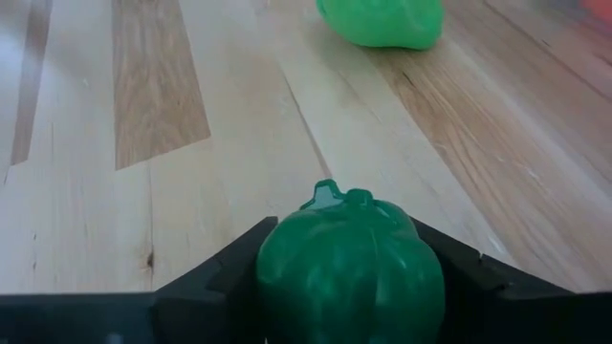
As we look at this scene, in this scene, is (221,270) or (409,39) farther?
(409,39)

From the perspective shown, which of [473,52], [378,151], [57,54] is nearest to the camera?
[378,151]

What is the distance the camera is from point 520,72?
143mm

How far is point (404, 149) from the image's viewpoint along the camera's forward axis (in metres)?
0.13

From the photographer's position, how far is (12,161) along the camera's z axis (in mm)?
153

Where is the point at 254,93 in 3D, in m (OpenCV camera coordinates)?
(-0.026, -0.041, 0.157)

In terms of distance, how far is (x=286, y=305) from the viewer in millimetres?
64

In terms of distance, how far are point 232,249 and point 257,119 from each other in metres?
0.08

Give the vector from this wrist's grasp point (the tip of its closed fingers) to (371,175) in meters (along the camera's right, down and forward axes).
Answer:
(0.015, -0.018, 0.017)

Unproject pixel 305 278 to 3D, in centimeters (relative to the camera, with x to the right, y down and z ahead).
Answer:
(0.0, 2.1, 6.2)

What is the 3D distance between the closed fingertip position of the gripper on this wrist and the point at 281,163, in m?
0.04

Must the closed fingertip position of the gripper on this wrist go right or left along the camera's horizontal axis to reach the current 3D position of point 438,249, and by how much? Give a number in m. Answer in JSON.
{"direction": "right", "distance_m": 0.022}

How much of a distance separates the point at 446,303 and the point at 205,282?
0.179 feet

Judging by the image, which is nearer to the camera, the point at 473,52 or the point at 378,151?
the point at 378,151

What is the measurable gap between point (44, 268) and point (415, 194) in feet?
0.49

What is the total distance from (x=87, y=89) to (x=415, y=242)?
0.19m

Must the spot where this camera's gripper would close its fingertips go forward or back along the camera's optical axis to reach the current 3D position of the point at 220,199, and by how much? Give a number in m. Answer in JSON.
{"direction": "forward", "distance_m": 0.019}

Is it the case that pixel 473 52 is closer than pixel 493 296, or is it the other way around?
pixel 493 296

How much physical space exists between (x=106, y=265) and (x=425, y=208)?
124 mm

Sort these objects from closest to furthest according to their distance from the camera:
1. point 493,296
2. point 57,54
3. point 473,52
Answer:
point 493,296 < point 473,52 < point 57,54

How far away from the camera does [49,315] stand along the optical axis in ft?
0.12

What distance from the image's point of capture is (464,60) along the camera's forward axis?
15.1 centimetres

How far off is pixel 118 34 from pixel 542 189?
9.60 inches

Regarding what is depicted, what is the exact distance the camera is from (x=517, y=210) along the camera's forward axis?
0.367 ft

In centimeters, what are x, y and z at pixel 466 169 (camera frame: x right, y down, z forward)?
(6.3, -0.2, 12.2)

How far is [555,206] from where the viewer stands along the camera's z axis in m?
0.11

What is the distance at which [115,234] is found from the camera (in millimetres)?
126
